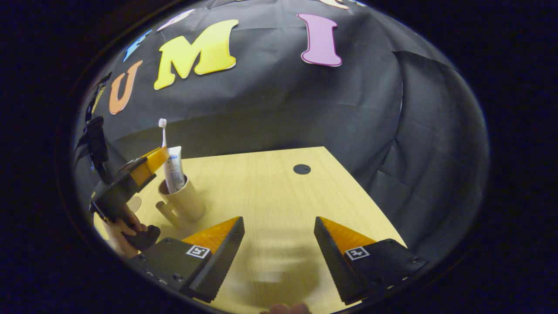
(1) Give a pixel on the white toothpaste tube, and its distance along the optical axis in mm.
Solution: [174, 169], 238 millimetres
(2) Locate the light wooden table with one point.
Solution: [270, 192]
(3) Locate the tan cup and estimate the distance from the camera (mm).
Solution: [186, 203], 243 millimetres
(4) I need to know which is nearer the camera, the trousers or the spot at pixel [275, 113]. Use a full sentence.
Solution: I can't spot any trousers.
